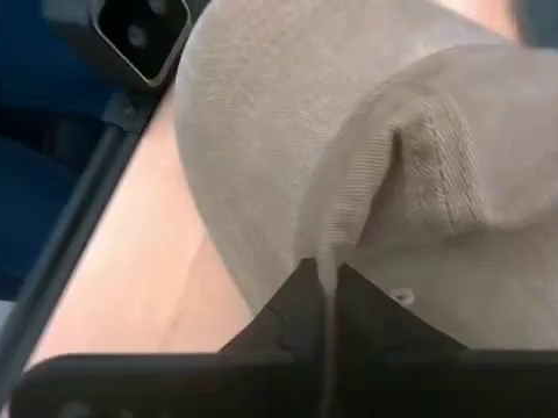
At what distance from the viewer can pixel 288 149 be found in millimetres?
124

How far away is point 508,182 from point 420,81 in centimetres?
4.1

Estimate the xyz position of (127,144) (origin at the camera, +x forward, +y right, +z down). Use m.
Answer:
(0.178, -0.071, -0.030)

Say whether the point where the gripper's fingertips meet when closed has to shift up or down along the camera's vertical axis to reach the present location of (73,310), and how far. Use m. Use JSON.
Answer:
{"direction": "down", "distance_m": 0.026}

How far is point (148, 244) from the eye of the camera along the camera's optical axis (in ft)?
0.554

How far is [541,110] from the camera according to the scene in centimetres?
11.7

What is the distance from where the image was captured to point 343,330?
0.269 ft

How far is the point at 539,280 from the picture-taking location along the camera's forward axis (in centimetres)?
12.7

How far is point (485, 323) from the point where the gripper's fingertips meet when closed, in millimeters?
62

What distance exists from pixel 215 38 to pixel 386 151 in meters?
0.078

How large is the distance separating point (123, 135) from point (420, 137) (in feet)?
0.452

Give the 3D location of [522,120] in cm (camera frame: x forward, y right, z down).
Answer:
(11.5, 7.6, -2.8)

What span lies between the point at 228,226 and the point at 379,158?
6.4 centimetres

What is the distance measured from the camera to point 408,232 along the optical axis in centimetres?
11.3

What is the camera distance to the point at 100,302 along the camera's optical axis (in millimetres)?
166

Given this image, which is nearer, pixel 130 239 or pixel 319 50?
pixel 319 50

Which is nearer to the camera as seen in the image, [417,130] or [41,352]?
[417,130]

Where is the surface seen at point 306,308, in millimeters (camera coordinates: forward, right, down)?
(74, 5, 20)

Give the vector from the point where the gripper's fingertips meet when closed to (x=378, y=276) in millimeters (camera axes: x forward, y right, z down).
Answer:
(12, 19, 3)

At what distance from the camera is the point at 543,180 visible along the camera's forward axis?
11.6cm

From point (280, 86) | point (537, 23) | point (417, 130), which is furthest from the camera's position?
point (537, 23)

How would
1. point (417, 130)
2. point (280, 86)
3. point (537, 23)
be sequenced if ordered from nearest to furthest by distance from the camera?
point (417, 130), point (280, 86), point (537, 23)

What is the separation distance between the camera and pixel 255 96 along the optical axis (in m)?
0.133

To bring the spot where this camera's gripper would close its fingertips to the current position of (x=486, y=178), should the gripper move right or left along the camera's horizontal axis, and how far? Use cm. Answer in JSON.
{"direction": "right", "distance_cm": 4.8}

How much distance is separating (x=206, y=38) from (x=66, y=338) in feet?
0.453

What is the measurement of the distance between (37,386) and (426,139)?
0.100 m

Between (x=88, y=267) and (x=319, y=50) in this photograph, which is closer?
(x=319, y=50)
